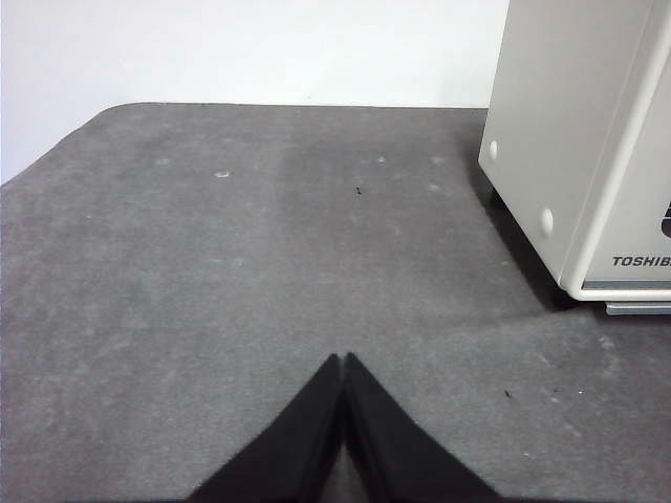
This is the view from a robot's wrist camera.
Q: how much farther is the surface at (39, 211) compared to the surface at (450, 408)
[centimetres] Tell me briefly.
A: Just about 16.6 centimeters.
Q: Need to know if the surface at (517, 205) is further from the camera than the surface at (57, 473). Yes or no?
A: yes
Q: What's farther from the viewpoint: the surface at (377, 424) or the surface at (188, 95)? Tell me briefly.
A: The farther one is the surface at (188, 95).
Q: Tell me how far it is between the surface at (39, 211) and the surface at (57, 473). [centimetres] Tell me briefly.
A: About 28.1 centimeters apart.
